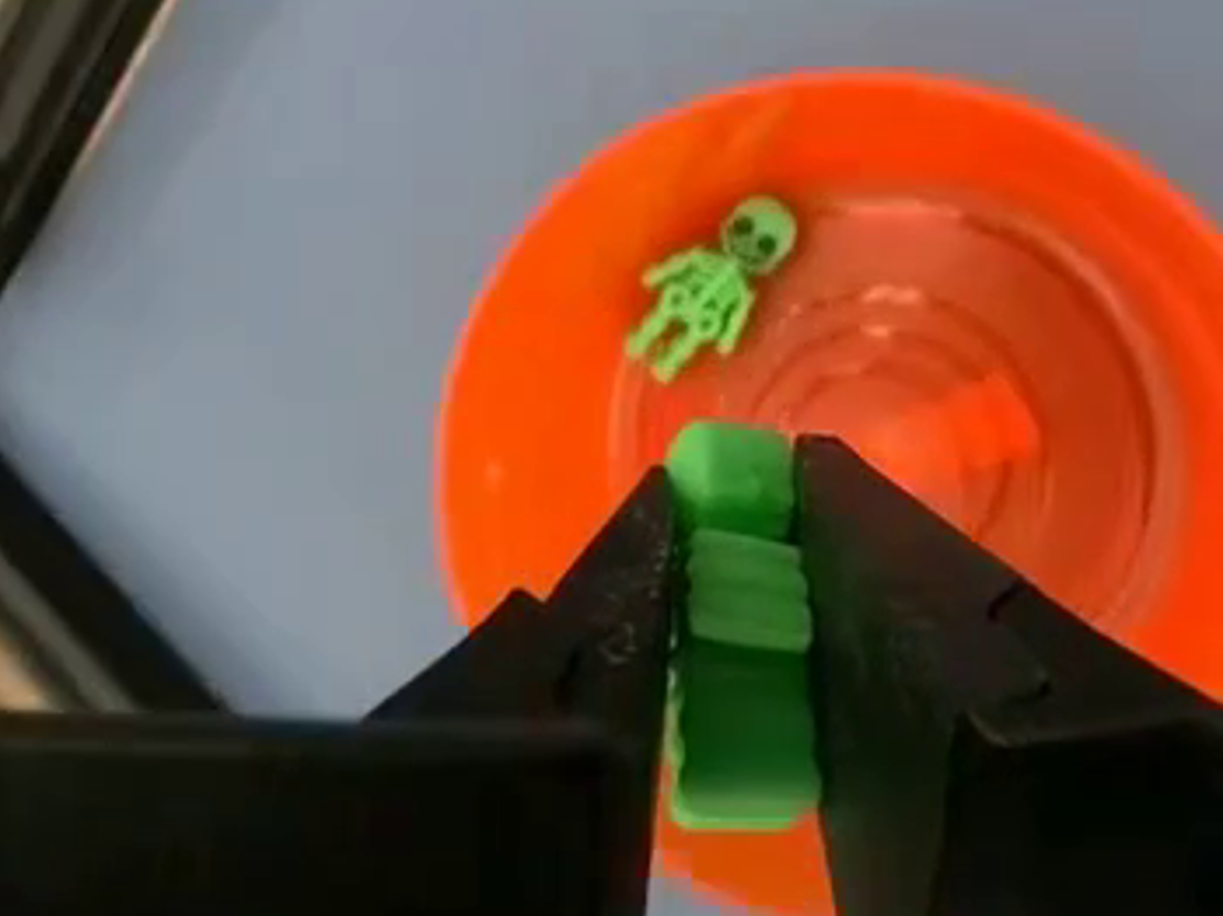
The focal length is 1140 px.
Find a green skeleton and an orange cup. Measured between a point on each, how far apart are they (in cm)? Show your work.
Green skeleton: pixel (700, 281), depth ≈ 18.5 cm
Orange cup: pixel (1018, 326), depth ≈ 18.0 cm
Difference in the image plane ≈ 5.1 cm
Depth difference = 18.5 − 18.0 = 0.5 cm
Distance = √(difference in the image plane² + depth difference²) = √(5.1² + 0.5²) = 5.1 cm
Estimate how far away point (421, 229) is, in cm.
22.2
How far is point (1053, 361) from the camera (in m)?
0.178
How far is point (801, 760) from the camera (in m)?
0.089
